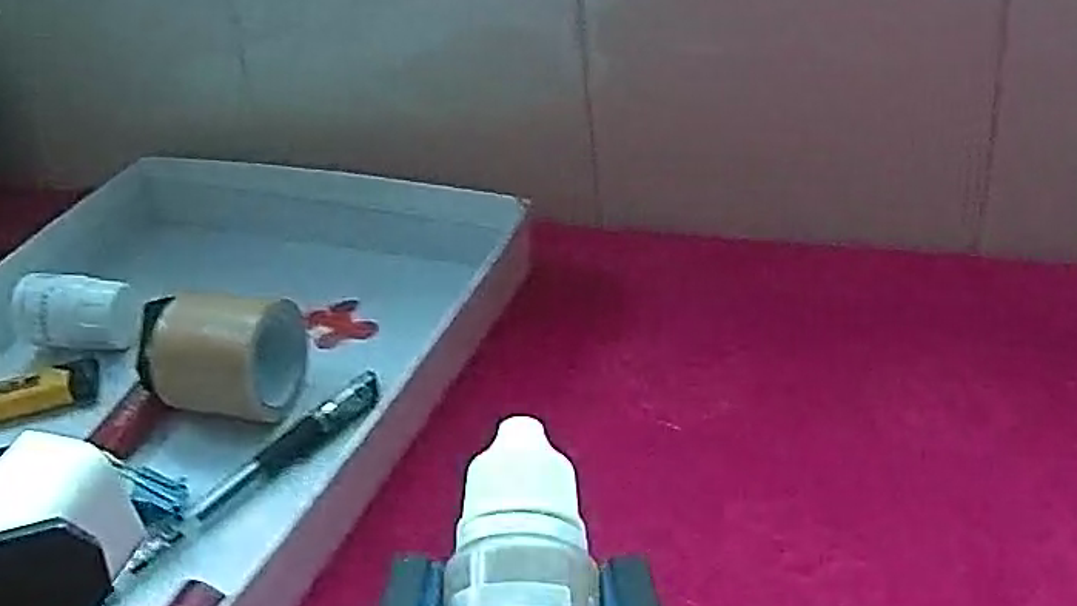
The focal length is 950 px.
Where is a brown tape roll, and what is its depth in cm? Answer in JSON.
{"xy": [214, 352], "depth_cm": 35.8}
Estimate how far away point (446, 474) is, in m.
0.355
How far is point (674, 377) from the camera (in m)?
0.384
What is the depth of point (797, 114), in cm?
42.3
